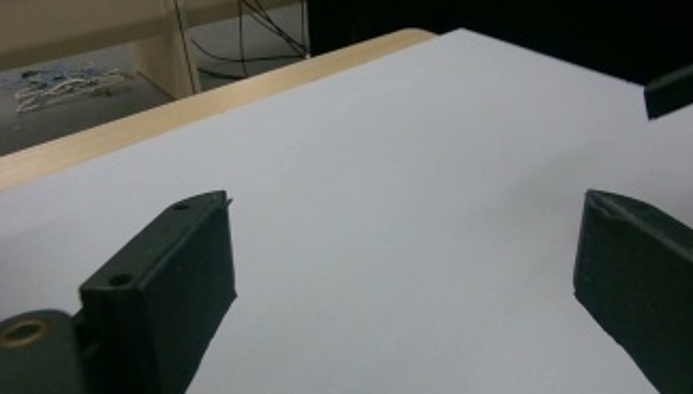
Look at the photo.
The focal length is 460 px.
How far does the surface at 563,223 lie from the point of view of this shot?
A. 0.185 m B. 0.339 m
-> B
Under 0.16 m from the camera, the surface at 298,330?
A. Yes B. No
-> B
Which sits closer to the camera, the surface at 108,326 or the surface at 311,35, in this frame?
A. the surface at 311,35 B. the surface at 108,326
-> B
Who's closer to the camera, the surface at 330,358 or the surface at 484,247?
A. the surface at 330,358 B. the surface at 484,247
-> A
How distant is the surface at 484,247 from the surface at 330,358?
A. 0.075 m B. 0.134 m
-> B
